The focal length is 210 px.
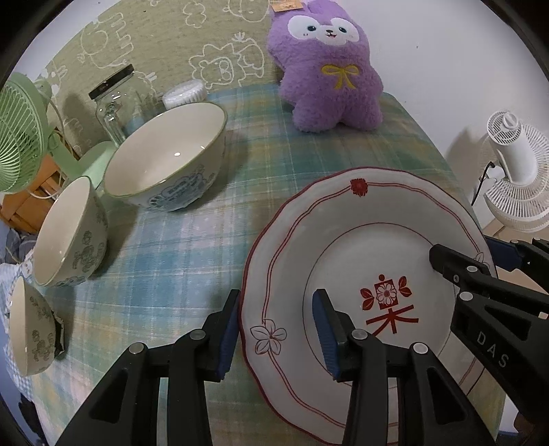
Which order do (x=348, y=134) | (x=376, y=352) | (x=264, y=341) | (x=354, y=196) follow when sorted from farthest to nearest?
1. (x=348, y=134)
2. (x=354, y=196)
3. (x=264, y=341)
4. (x=376, y=352)

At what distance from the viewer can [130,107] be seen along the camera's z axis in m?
0.177

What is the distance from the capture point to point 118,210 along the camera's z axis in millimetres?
208

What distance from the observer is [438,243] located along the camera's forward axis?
0.380 ft

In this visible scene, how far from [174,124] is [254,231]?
14.2 centimetres

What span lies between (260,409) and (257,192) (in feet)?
0.591

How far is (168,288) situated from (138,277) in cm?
3.9

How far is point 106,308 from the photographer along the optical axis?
5.96 inches

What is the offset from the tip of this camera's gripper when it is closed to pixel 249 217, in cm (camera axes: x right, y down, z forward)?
(-2.3, -5.3, 4.9)

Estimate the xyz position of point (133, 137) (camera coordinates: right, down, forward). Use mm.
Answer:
(-149, -105, 163)

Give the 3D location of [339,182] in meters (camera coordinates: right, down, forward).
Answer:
(0.039, -0.035, 0.125)

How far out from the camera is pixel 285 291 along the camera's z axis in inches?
4.50

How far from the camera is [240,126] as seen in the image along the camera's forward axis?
24.8 cm

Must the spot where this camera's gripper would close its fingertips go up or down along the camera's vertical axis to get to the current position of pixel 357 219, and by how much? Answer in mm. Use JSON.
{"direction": "up", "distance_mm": 48}

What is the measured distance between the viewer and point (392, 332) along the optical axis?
10.9cm

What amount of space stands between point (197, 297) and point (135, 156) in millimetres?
154

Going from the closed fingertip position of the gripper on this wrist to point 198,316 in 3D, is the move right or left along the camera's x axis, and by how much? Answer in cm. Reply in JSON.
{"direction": "left", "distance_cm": 6.0}

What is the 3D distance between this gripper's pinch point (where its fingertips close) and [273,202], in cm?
8.6

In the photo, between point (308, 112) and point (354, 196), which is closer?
point (354, 196)

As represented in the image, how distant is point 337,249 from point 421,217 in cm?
6.5

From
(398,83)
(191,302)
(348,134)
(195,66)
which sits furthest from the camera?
(398,83)

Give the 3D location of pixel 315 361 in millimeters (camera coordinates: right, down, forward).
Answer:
(22, 70, 105)

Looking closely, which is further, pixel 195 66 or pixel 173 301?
pixel 195 66

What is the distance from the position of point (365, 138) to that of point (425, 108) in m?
0.287

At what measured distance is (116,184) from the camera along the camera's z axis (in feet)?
0.459

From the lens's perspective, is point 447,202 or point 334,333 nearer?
point 334,333

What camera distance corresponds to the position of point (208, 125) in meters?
0.164
